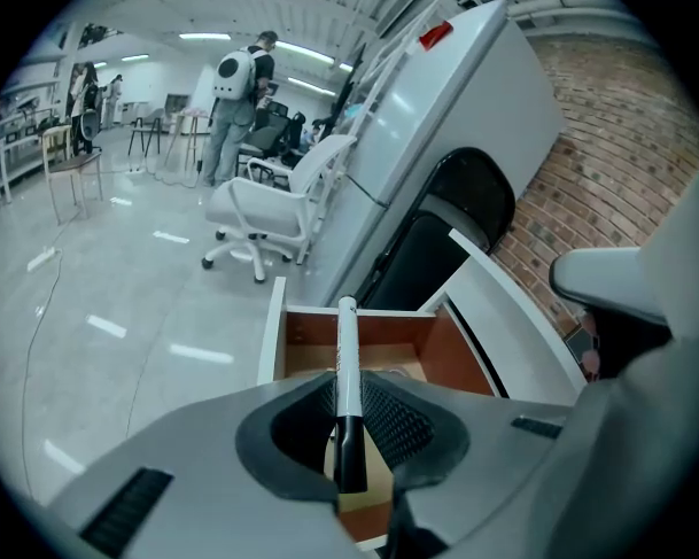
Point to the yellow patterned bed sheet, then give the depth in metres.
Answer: I can't answer that: there isn't a yellow patterned bed sheet in the photo.
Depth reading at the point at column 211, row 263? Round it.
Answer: 0.82 m, roughly.
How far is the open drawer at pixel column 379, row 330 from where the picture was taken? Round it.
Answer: It's roughly 0.31 m from the lens.
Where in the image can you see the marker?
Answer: column 348, row 344
